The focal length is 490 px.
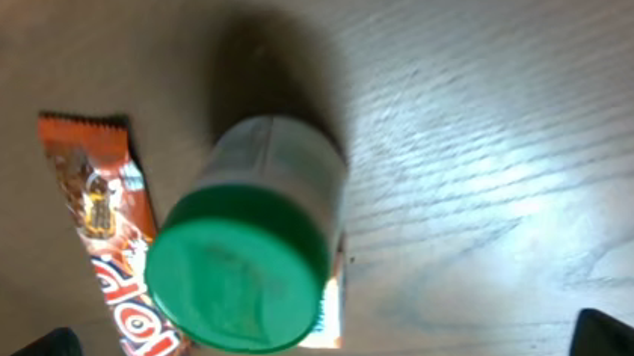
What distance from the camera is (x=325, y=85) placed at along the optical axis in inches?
8.55

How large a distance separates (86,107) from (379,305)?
0.624 feet

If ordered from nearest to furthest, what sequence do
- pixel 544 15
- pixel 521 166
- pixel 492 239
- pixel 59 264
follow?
pixel 544 15 → pixel 521 166 → pixel 492 239 → pixel 59 264

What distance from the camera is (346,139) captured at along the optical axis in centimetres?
23.0

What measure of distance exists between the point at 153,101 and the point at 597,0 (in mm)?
193

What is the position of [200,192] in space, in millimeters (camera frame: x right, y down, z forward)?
(-42, 5, 175)

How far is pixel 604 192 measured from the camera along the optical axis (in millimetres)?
223

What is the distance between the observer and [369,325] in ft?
0.963

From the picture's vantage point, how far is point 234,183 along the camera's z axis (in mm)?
175

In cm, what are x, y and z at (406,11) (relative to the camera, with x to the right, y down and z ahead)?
(3.6, -6.6, 19.6)

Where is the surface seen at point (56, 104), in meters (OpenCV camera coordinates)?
(-0.130, -0.037, 0.244)

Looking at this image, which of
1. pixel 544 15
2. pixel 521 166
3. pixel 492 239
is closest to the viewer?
pixel 544 15

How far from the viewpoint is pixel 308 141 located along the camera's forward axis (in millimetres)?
213

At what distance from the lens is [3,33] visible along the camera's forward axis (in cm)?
22.8

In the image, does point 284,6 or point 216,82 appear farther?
point 216,82

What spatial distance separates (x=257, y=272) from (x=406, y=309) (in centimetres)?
14.3

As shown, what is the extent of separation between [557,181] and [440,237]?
0.062m

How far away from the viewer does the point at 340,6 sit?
199 mm

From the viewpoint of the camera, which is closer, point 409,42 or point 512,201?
point 409,42

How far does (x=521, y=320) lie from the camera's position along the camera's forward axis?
272mm

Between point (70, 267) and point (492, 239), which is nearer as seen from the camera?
point (492, 239)

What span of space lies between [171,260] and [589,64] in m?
0.178
